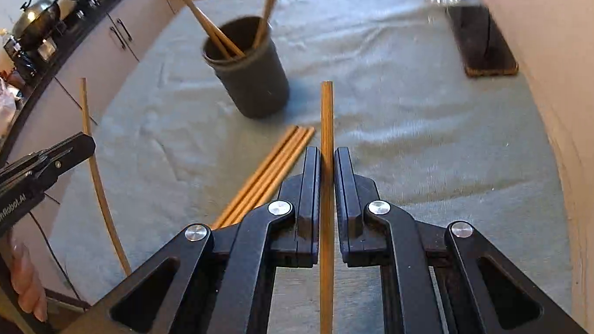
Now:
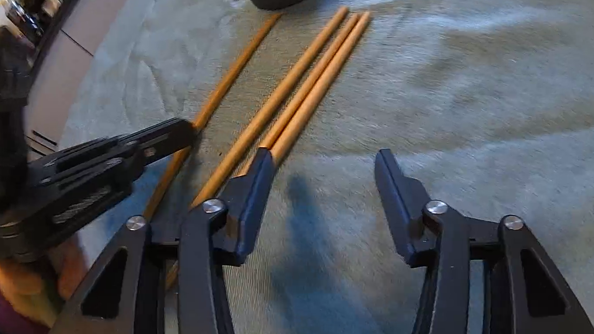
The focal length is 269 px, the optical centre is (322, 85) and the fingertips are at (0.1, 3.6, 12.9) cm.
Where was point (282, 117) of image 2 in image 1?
[259, 191]
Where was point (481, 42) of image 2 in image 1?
[381, 148]
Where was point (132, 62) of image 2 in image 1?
[142, 137]
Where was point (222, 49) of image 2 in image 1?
[219, 142]
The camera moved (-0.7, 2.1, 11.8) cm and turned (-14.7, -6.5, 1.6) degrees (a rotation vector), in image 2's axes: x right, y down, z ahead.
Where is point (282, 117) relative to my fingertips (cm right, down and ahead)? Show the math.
Same point in image 1: (259, 191)
Lens distortion: too large to triangulate
Depth ≈ 15.7 cm
Right of the camera = (x − centre x) × depth ÷ focal length = (282 − 322) × 15.7 ÷ 269 = -2.3 cm
Down from the camera = (y − centre y) × depth ÷ focal length = (117 − 85) × 15.7 ÷ 269 = 1.9 cm
Offset = (right, down, depth) − fingertips = (-2.3, 1.9, 15.7) − (0.1, 3.6, 12.9) = (-2.4, -1.7, 2.8) cm
Between the fingers? no
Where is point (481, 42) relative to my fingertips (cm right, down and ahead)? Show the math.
Same point in image 1: (381, 148)
Lens distortion: too large to triangulate
Depth ≈ 14.5 cm
Right of the camera ≈ 10.0 cm
Down from the camera ≈ -2.7 cm
Offset = (right, down, depth) − fingertips = (10.0, -2.7, 14.5) − (0.1, 3.6, 12.9) = (9.9, -6.3, 1.6) cm
Between the fingers? no
